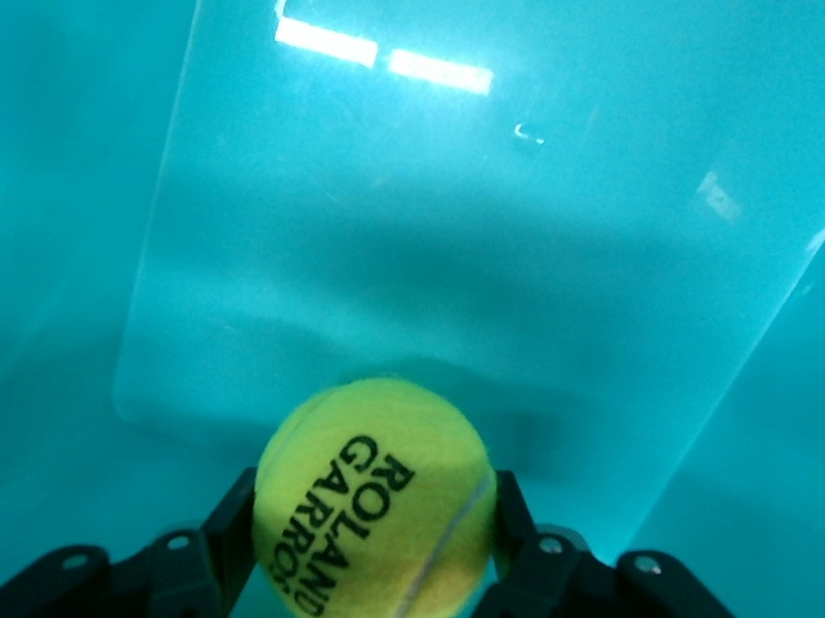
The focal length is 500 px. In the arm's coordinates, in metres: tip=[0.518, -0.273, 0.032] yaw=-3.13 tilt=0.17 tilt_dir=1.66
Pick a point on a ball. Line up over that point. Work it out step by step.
Ball: pixel (374, 497)
Spot straight below the gripper: (385, 442)
Offset right in the picture ≈ 0.000 m
Offset up in the picture ≈ 0.028 m (as if seen from straight overhead; perspective puts the point's pixel below the landing spot)
Picture right, in the arm's axes = (cos(yaw), sin(yaw)) = (cos(-3.13), sin(-3.13)) = (-1.000, -0.012)
Picture up, in the arm's axes = (-sin(yaw), cos(yaw)) = (0.012, -1.000)
Move = offset right × picture right + offset up × picture up = 0.000 × (-1.000, -0.012) + 0.028 × (0.012, -1.000) = (0.000, -0.028) m
Goal = tip + move = (0.518, -0.273) + (0.000, -0.028) = (0.518, -0.301) m
Length of the move = √(0.000² + (-0.028)²) = 0.028 m
Lined up already (within 0.02 m)? 0.028 ≥ 0.02, so no
